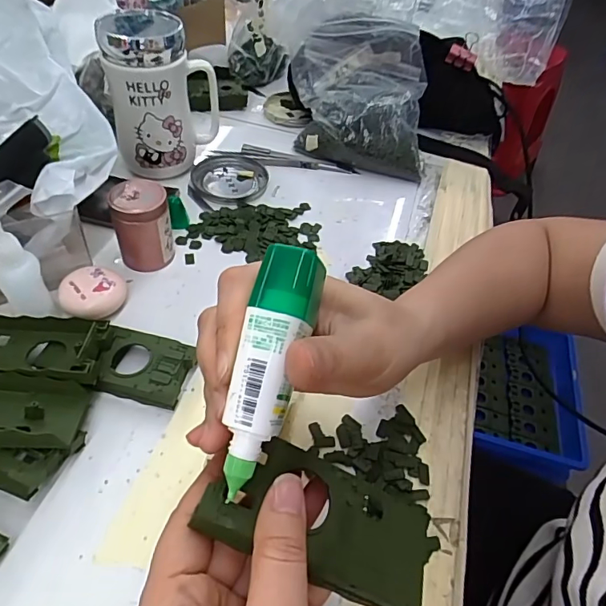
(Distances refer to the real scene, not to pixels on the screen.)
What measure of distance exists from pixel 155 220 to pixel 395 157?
28.0cm

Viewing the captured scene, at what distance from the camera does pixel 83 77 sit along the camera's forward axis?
0.512m

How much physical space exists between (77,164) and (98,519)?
25.2 cm

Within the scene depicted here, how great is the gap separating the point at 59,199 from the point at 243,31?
43.5cm

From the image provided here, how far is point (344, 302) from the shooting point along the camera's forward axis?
0.233 meters

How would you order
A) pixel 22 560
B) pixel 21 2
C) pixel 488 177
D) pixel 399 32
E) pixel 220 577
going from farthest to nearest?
1. pixel 488 177
2. pixel 399 32
3. pixel 21 2
4. pixel 22 560
5. pixel 220 577

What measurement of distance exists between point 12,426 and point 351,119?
1.401 ft

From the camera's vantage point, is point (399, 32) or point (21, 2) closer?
point (21, 2)

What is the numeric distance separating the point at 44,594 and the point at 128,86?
38.6 cm

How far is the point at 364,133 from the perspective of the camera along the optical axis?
1.705ft

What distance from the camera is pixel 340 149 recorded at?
52.9 centimetres

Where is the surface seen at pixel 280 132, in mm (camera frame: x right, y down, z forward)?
(-28, -214, 599)

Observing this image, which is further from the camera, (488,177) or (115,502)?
(488,177)

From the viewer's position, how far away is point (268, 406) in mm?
182

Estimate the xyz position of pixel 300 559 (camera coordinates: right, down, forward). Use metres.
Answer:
(-0.001, 0.093, 0.174)

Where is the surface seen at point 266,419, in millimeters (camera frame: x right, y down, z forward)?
(-14, 45, 183)

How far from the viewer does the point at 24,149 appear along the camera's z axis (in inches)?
13.22

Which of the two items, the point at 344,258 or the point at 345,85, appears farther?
the point at 345,85

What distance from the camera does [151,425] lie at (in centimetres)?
31.8

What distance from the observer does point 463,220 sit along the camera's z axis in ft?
1.594

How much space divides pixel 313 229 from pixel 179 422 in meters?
0.233

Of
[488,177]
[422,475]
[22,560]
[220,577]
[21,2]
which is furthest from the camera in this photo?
[488,177]

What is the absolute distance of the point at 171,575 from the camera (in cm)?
17.4
